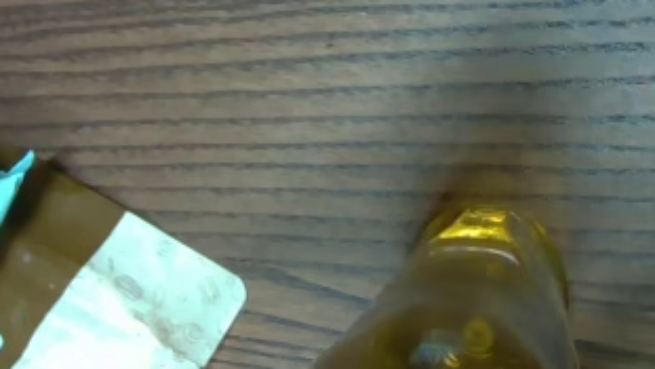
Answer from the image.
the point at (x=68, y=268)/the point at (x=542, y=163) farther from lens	point at (x=68, y=268)
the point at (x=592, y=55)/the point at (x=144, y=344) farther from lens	point at (x=144, y=344)
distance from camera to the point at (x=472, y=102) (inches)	7.4
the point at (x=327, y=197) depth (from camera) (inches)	7.9
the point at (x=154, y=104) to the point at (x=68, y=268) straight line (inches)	2.1
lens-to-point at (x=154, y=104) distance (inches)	8.4
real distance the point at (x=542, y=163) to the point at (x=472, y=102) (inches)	1.0
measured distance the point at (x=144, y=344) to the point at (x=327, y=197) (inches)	2.7
